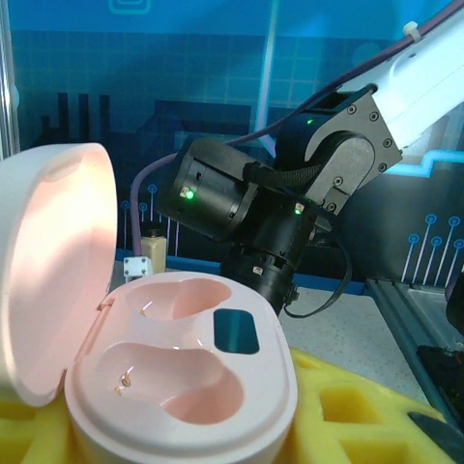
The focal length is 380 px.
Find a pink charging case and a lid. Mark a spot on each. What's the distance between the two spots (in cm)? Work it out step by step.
Pink charging case: at (144, 362), depth ≈ 6.4 cm
Lid: at (33, 250), depth ≈ 6.6 cm
Gap in the image plane ≈ 2.7 cm
Depth gap = 6.6 - 6.4 = 0.2 cm
Straight-line distance = √(gap in the image plane² + depth gap²) = √(2.7² + 0.2²) = 2.7 cm
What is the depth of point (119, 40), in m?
0.664
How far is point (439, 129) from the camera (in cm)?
59.4
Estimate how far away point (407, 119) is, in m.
0.267
